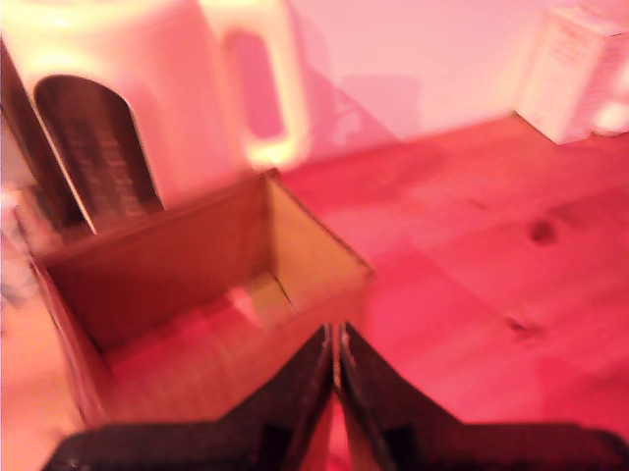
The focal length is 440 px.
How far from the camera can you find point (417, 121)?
643mm

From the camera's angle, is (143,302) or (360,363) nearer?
(360,363)

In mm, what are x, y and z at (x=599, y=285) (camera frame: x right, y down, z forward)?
(280, 46, 444)

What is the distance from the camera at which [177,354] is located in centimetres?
35.6

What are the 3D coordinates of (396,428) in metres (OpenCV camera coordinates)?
(0.012, 0.028, 0.065)

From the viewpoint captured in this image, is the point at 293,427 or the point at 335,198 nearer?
the point at 293,427

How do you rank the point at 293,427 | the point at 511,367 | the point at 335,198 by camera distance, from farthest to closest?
the point at 335,198 > the point at 511,367 > the point at 293,427

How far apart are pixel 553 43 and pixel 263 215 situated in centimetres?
46.3

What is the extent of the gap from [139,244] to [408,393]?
28.5cm

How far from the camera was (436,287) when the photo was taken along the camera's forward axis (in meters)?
0.43

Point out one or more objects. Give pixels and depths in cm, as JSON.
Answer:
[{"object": "kettle", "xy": [148, 98], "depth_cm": 33.7}]

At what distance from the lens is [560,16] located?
55.3cm

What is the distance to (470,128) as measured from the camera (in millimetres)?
638

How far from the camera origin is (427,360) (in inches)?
14.76

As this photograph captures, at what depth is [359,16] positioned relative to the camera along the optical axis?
20.01 inches

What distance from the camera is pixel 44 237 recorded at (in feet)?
1.41

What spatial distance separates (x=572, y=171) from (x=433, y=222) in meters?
0.23

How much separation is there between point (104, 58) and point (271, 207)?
0.514 ft
